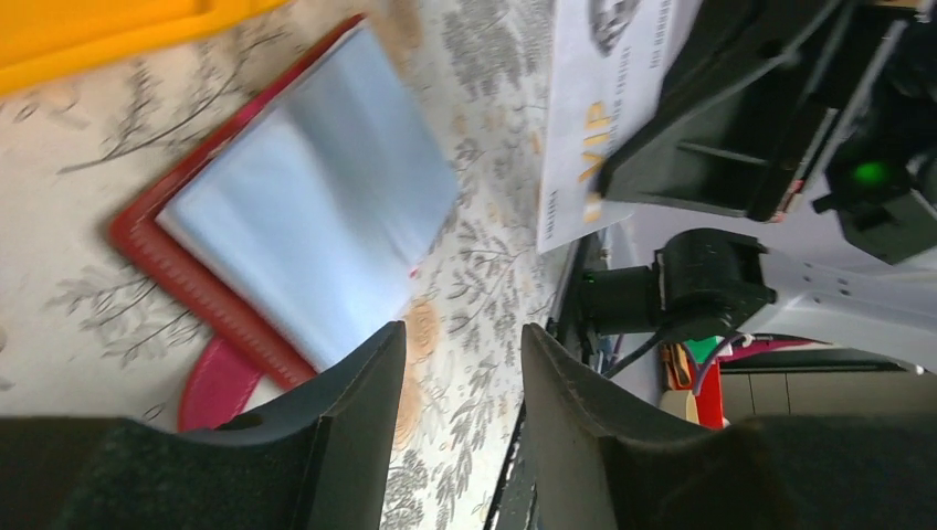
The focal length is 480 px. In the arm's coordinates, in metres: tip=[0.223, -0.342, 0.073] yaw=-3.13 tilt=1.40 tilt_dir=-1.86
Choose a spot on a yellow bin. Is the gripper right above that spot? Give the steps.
Yellow bin: pixel (66, 35)
Going straight down, the gripper lands at: (337, 346)
Gap right in the picture: about -0.104 m
Gap up in the picture: about 0.041 m
Picture right, in the arm's axes = (cos(yaw), sin(yaw)) = (cos(-3.13), sin(-3.13)) = (-1.000, -0.012)
Picture up, in the arm's axes = (-sin(yaw), cos(yaw)) = (0.012, -1.000)
Move = gap right * picture right + gap up * picture up = -0.104 * (-1.000, -0.012) + 0.041 * (0.012, -1.000) = (0.104, -0.040) m
Target = tip + move = (0.223, -0.342) + (0.104, -0.040) = (0.327, -0.382) m
Distance to move = sqrt(0.104^2 + (-0.040)^2) = 0.111 m
Lined up (within 0.02 m)? 0.111 >= 0.02, so no
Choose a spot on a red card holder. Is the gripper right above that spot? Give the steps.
Red card holder: pixel (141, 240)
Going straight down, the gripper lands at: (337, 346)
Gap right in the picture: about -0.070 m
Gap up in the picture: about 0.017 m
Picture right, in the arm's axes = (cos(yaw), sin(yaw)) = (cos(-3.13), sin(-3.13)) = (-1.000, -0.012)
Picture up, in the arm's axes = (-sin(yaw), cos(yaw)) = (0.012, -1.000)
Move = gap right * picture right + gap up * picture up = -0.070 * (-1.000, -0.012) + 0.017 * (0.012, -1.000) = (0.070, -0.016) m
Target = tip + move = (0.223, -0.342) + (0.070, -0.016) = (0.293, -0.358) m
Distance to move = sqrt(0.070^2 + (-0.016)^2) = 0.072 m
Lined up (within 0.02 m)? 0.072 >= 0.02, so no
